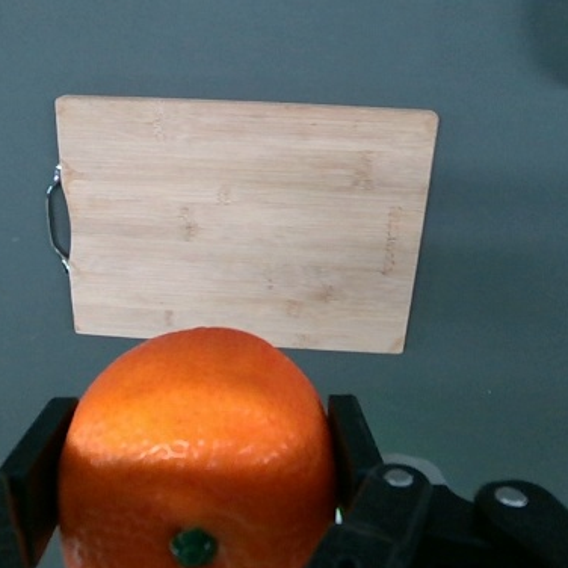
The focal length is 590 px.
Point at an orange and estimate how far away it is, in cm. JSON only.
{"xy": [198, 463], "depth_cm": 12.0}
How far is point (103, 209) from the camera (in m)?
0.543
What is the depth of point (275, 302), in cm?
56.5
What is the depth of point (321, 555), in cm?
8.5
